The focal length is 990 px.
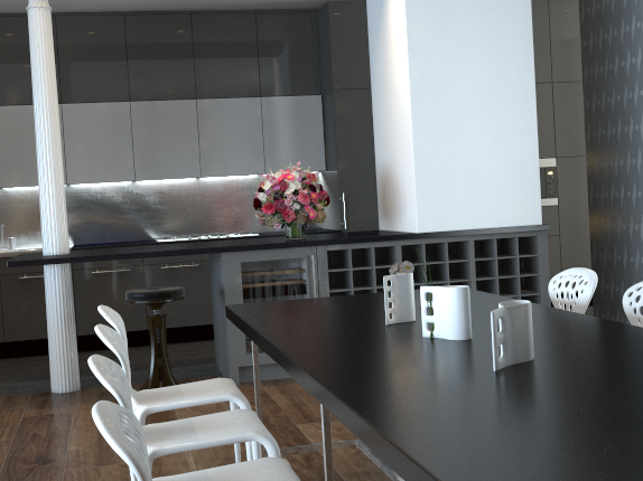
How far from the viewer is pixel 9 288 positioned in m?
8.47

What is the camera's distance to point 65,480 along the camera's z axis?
15.0ft

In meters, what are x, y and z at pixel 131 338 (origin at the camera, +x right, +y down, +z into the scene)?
(-1.66, 0.86, 8.72)

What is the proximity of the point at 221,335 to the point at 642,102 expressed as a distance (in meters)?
3.52

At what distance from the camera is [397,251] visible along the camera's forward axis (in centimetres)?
687

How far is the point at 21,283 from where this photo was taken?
334 inches

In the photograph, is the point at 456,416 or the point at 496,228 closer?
the point at 456,416

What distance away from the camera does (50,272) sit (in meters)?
6.75

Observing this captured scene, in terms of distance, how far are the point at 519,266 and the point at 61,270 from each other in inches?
126

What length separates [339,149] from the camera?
9.04 meters

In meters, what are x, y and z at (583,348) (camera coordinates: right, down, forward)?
(0.79, 0.33, 2.98)

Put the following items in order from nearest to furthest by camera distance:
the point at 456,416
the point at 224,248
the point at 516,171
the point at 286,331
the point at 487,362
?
the point at 456,416 < the point at 487,362 < the point at 286,331 < the point at 224,248 < the point at 516,171

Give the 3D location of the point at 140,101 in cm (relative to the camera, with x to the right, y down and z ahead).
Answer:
(-165, -127, 908)

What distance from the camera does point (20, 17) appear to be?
8.82m

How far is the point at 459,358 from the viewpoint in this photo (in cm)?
293

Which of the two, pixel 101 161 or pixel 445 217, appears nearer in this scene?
pixel 445 217

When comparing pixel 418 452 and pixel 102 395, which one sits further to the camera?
pixel 102 395

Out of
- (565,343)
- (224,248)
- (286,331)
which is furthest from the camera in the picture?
(224,248)

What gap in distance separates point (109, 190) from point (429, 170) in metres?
3.73

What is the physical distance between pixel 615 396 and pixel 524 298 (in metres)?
5.18

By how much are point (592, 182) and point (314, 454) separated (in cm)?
433

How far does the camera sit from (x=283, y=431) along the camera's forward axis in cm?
527

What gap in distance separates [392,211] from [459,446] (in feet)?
18.1
